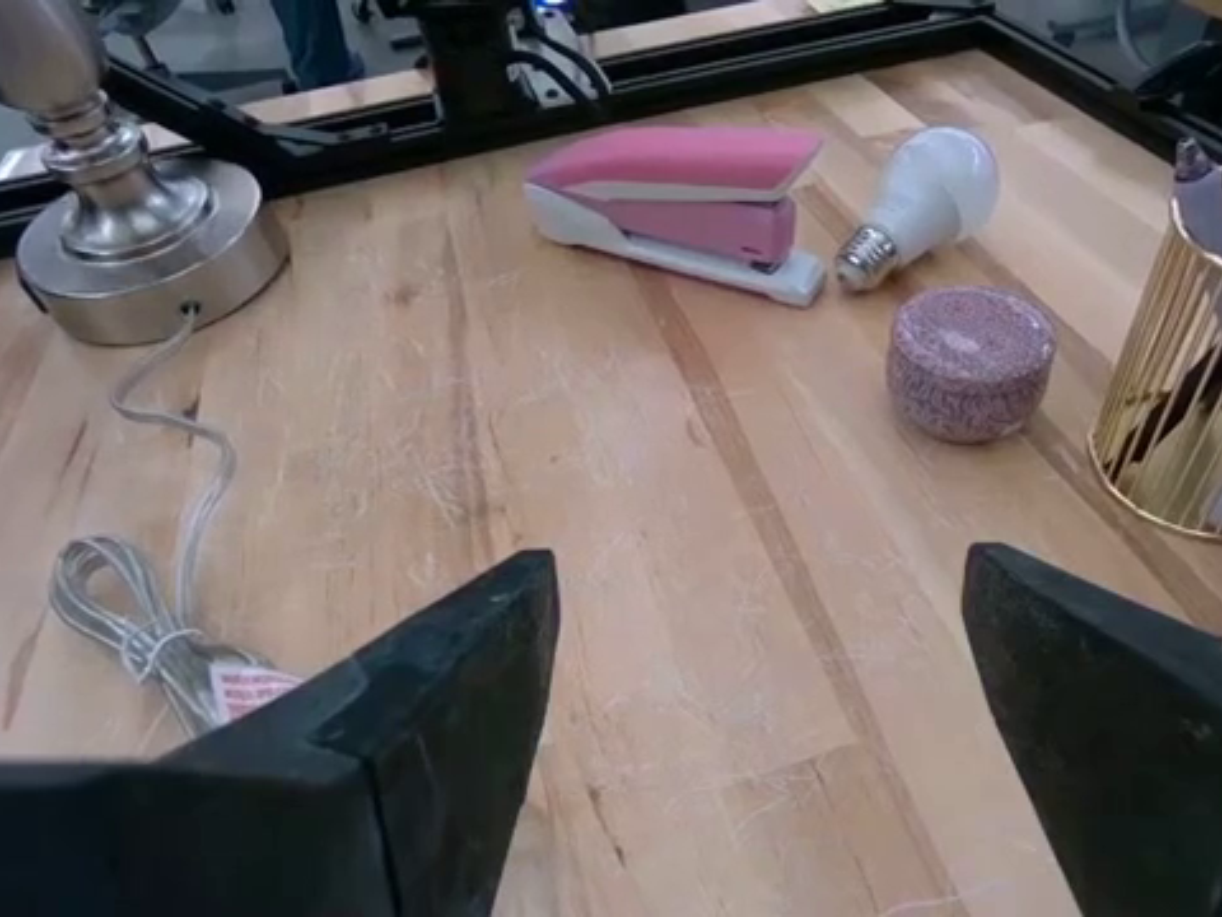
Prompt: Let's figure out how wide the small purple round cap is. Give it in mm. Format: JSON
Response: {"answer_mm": 58}

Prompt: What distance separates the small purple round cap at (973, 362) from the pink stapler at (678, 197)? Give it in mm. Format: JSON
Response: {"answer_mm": 164}

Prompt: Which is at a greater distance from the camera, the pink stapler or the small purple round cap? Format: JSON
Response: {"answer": "pink stapler"}

